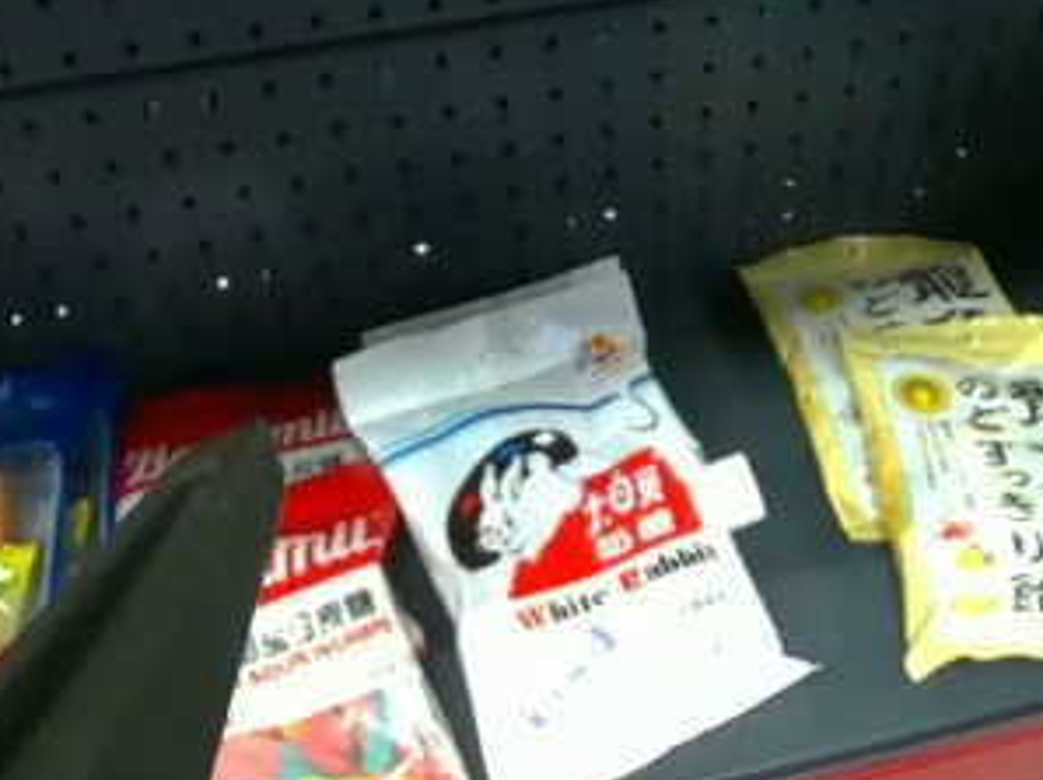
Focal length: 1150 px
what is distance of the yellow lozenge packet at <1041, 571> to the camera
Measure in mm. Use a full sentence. The depth of the yellow lozenge packet at <1041, 571> is 486 millimeters.
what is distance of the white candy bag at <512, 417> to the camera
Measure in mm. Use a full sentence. The depth of the white candy bag at <512, 417> is 500 millimeters.
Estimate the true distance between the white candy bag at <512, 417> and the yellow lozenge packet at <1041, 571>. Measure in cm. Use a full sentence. In the real scene, the white candy bag at <512, 417> and the yellow lozenge packet at <1041, 571> are separated by 23.6 centimeters, point to point.
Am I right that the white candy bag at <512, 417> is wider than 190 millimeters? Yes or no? No.
